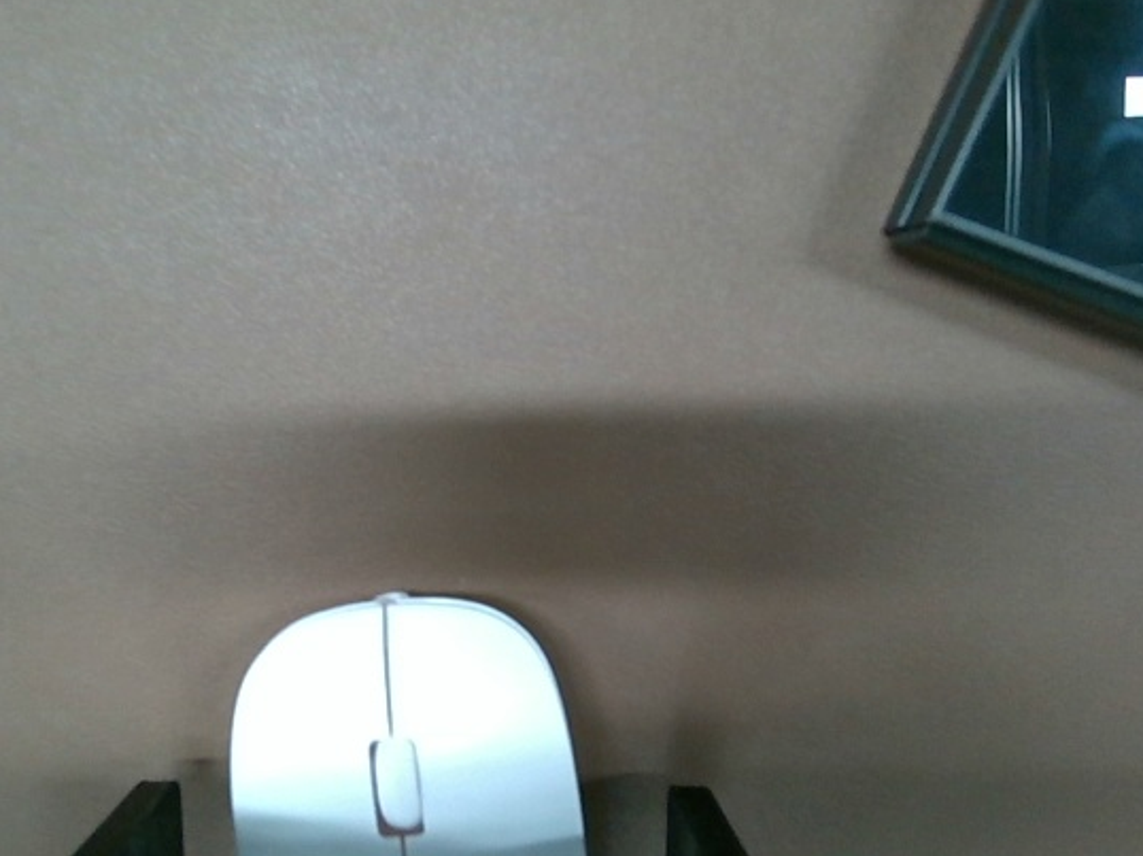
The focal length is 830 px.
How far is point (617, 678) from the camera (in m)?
0.146
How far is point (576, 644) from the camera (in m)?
0.146
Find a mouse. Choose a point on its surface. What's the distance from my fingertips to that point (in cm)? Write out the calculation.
Where the fingertips would meet: pixel (426, 804), depth ≈ 16.4 cm
Mouse: pixel (408, 786), depth ≈ 13.6 cm
Ahead = object depth − fingertip depth = 13.6 − 16.4 = -2.8 cm
Right of the fingertips ≈ -0.1 cm
Down from the fingertips ≈ -1.4 cm
Straight-line distance = √(ahead² + right² + down²) = √((-2.8)² + (-0.1)² + (-1.4)²) = 3.1 cm
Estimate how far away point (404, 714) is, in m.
0.136
